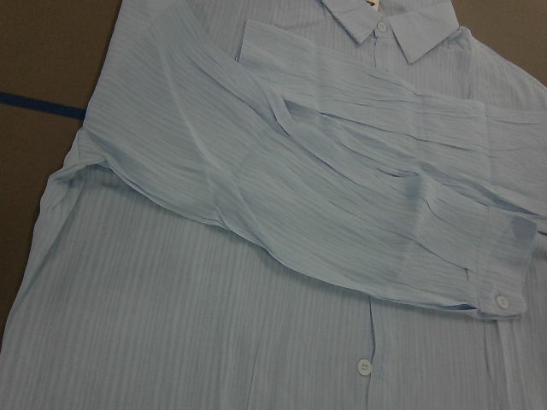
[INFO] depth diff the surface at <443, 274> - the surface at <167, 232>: 0.06 meters.
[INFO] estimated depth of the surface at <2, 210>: 0.28 meters.
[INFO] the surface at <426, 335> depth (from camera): 0.35 meters.
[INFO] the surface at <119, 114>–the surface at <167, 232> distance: 0.10 meters.
